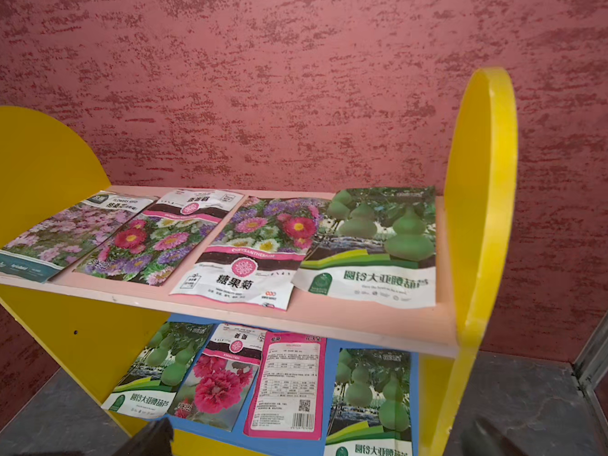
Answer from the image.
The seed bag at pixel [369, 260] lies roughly 8 inches from the fingertips.
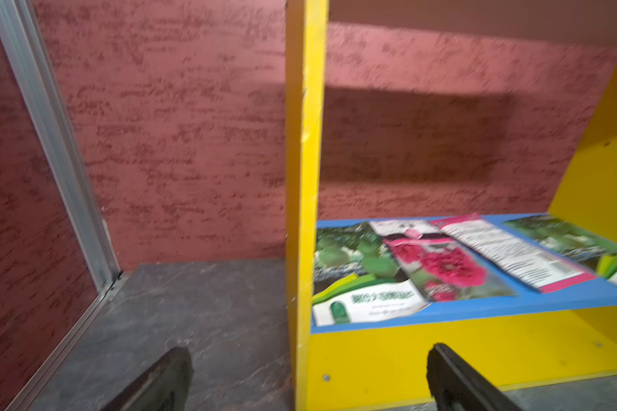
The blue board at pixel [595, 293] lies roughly 15 inches from the fingertips.
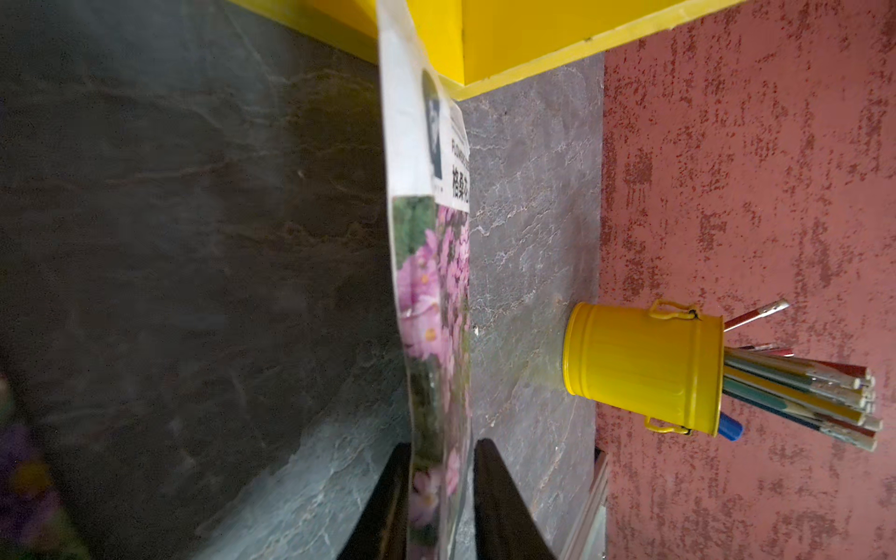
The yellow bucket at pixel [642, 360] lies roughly 9 inches from the fingertips.
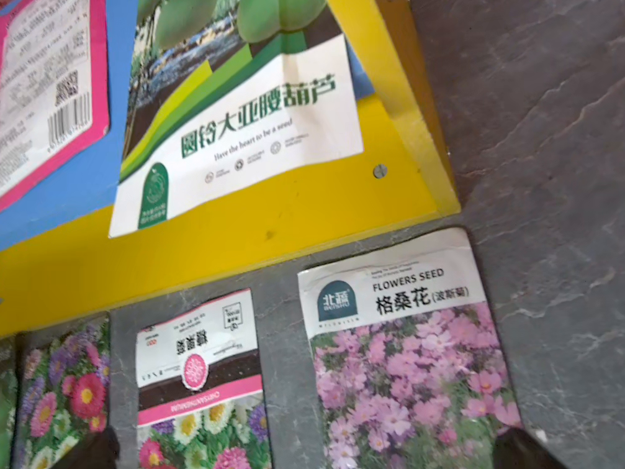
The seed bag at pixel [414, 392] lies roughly 6 inches from the fingertips.
